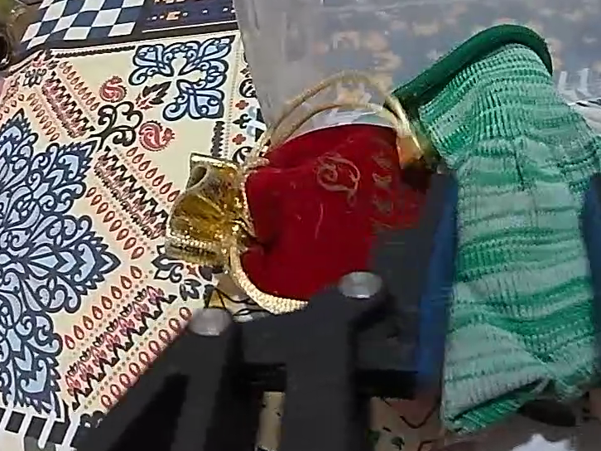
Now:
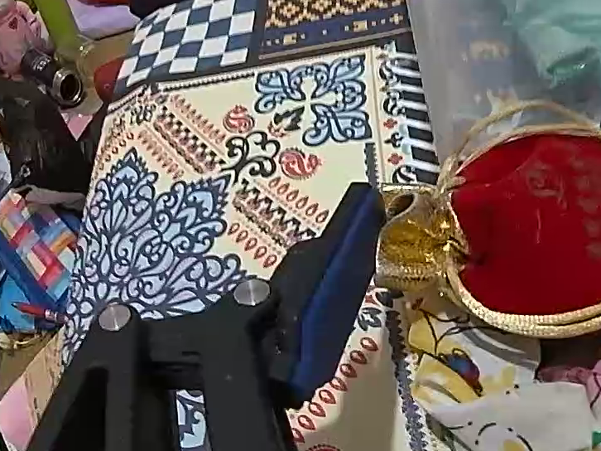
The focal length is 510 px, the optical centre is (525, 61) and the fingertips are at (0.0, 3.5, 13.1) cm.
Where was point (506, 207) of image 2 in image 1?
[290, 196]
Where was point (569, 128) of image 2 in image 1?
[387, 125]
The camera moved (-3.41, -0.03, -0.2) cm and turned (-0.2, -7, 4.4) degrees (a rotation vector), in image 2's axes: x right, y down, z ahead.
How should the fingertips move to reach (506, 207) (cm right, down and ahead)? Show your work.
In image 1: (290, 196)
Lens distortion: too large to triangulate
Depth ≈ 11.7 cm
Right of the camera ≈ -0.4 cm
Down from the camera ≈ 3.5 cm
Offset = (right, down, depth) − fingertips = (-0.4, 3.5, 11.7) − (0.0, 3.5, 13.1) = (-0.4, 0.0, -1.4) cm
Would the fingertips close on that exact spot? yes
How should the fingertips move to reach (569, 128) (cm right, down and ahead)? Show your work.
In image 1: (387, 125)
Lens distortion: small
With the camera's turn undone = (387, 125) rotated by (0.2, 7, -4.4) degrees = (457, 129)
Shift in x = 457 − 569 = -112 px
Pixels from centre = 457 − 525 = -68 px
Depth = (focal length × move right − pixels from centre × move ahead) / shift = (510 × (-3.41) − (-68) × (-0.2)) / (-112) = (-1739.1 − 13.6) / (-112) = -1752.7 / (-112) = 15.6 cm
Right of the camera = (x − centre x) × depth / focal length = (569 − 525) × 15.6 / 510 = 1.3 cm
Down from the camera = (y − centre y) × depth / focal length = (128 − 61) × 15.6 / 510 = 2.0 cm
Offset = (right, down, depth) − fingertips = (1.3, 2.0, 15.6) − (0.0, 3.5, 13.1) = (1.3, -1.5, 2.5) cm
Would the fingertips close on that exact spot? no
